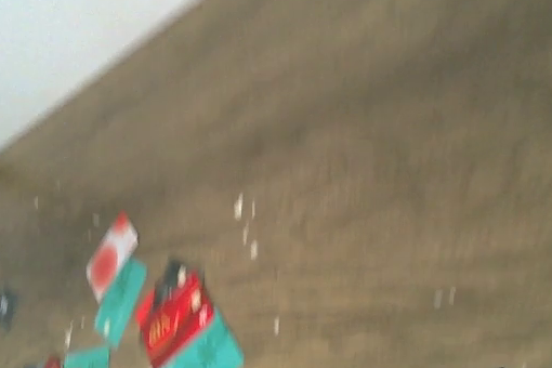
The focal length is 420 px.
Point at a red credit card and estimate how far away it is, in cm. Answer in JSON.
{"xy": [162, 336], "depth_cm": 38.2}
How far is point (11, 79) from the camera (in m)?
0.608
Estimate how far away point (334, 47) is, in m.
0.343
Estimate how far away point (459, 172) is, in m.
0.259
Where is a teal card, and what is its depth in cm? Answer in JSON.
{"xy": [119, 300], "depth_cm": 43.8}
